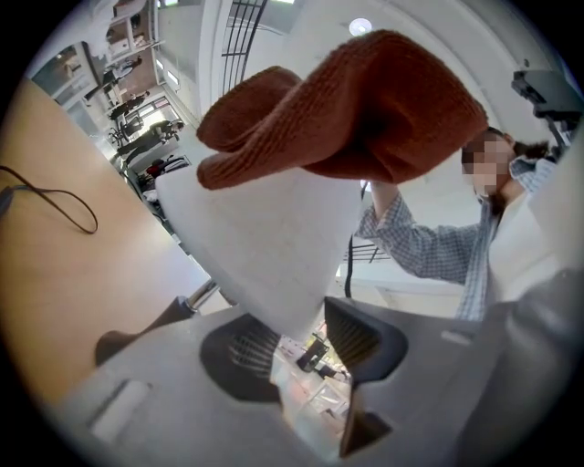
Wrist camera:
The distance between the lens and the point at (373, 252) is 3.3 metres.
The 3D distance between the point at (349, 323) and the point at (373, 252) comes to 3.8 metres.
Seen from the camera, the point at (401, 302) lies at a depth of 2.5 metres.
